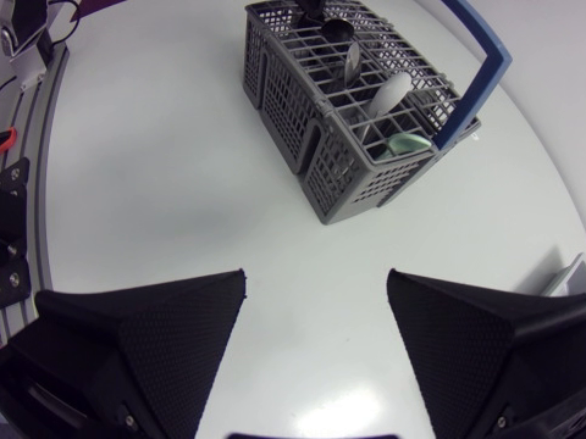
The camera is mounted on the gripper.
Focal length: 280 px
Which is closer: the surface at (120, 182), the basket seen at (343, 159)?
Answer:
The basket seen at (343, 159).
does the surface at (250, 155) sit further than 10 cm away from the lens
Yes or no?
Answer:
Yes.
